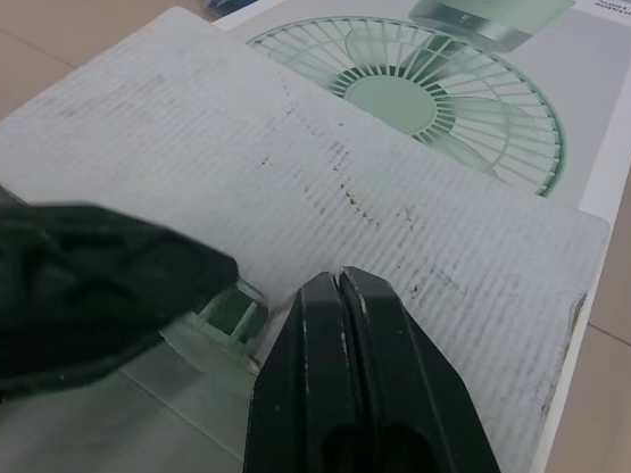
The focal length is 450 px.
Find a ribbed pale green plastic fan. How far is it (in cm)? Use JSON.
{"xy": [445, 91], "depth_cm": 15.2}
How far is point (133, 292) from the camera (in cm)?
8.7
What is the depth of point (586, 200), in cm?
12.6
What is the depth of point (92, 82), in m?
0.132
